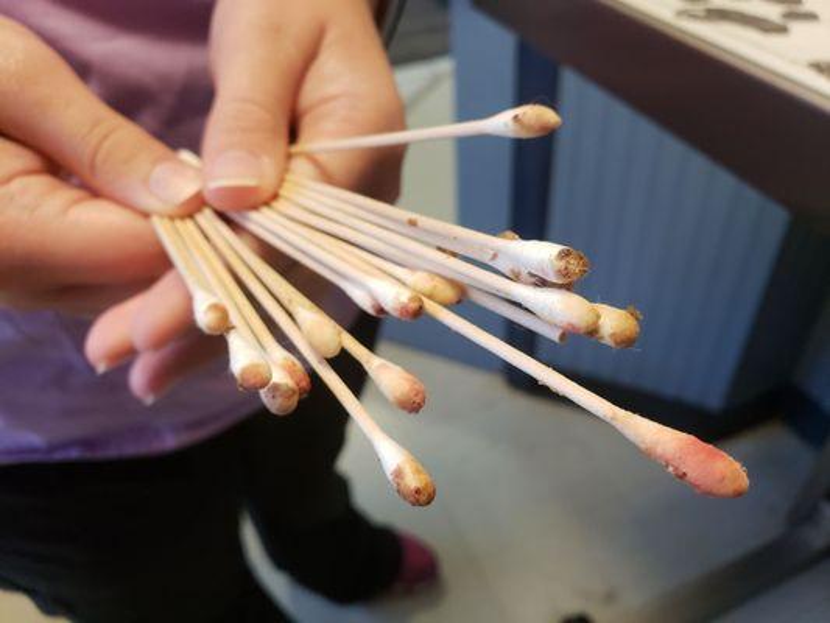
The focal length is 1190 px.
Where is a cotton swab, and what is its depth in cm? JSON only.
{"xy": [629, 424], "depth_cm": 19.2}
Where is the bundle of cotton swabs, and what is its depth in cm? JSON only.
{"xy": [405, 288], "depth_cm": 22.1}
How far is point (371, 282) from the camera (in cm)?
22.4
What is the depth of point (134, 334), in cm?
28.0
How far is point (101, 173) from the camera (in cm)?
28.0
